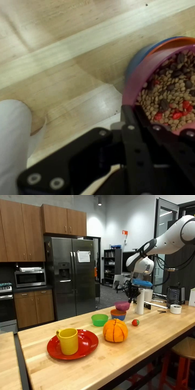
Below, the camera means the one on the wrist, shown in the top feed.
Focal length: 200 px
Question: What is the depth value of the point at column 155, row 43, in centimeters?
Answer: About 28 centimeters.

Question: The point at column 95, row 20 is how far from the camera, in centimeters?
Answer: About 25 centimeters.

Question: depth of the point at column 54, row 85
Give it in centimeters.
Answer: About 27 centimeters.

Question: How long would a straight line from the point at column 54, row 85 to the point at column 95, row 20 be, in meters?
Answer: About 0.10 meters.

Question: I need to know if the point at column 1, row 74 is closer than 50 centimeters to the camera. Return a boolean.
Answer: True

